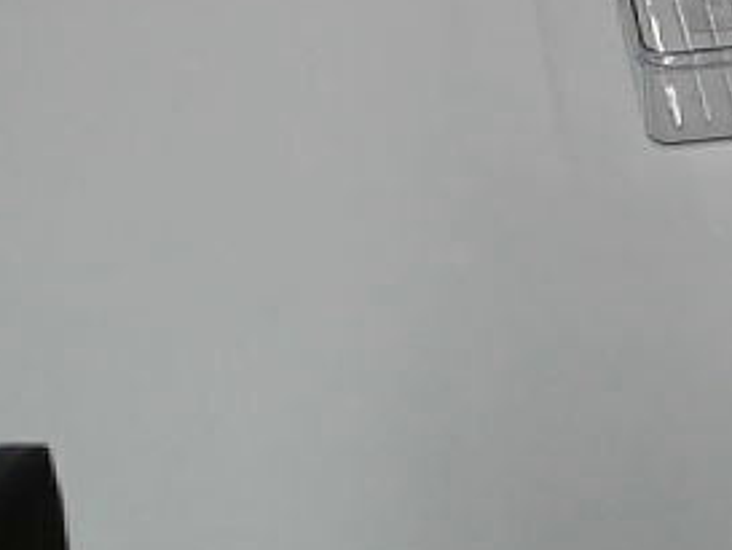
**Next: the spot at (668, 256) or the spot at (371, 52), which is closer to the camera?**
spot at (668, 256)

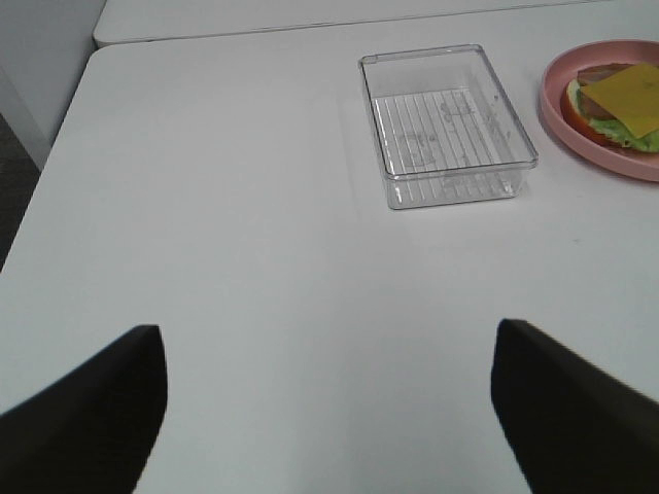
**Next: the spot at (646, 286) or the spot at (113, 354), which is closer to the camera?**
spot at (113, 354)

